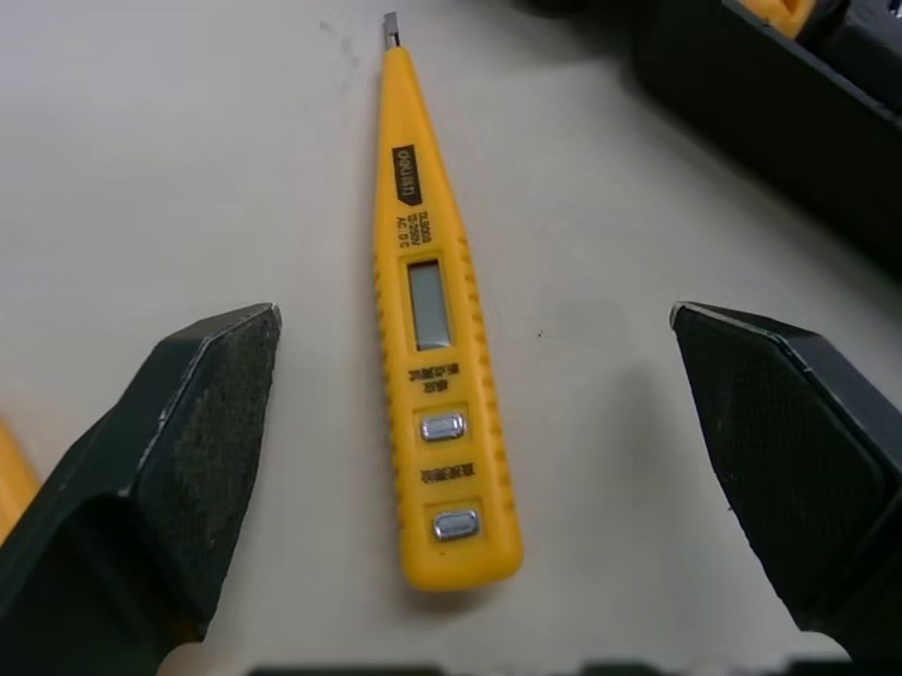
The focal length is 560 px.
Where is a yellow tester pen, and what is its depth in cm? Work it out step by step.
Position in the image: (430, 324)
Edges: (377, 309), (476, 293)
Span in the image = sqrt((476 - 377)**2 + (309 - 293)**2) = 100 px
Real span ~ 1.8 cm
Depth = focal length * real span / span in the image = 560 * 1.8 / 100 = 10.1 cm
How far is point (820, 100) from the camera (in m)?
0.111
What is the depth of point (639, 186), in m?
0.128
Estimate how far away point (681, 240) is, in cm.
12.3
